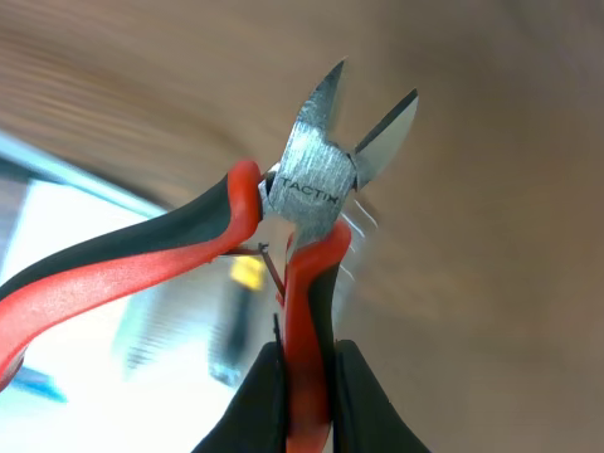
<question>Q: distance between the spot at pixel <191, 305> and the spot at pixel <581, 40>? Give it in cm. A rough figure will do.</question>
<answer>37</answer>
<question>In this photo, does the spot at pixel <581, 40> lie less than 10 centimeters from the point the shot was taken from? Answer yes or no.</question>
<answer>no</answer>
<question>Give me the range from the camera to the spot at pixel <554, 19>. Give it in cm. A rough figure will do.</question>
<answer>31</answer>
<question>How far away does the spot at pixel <262, 116> sit from the point where this was shot? Give it in cm. A rough figure will do.</question>
<answer>31</answer>
<question>Depth to the spot at pixel <191, 305>, please. Give it in cm. A rough figure will do.</question>
<answer>32</answer>
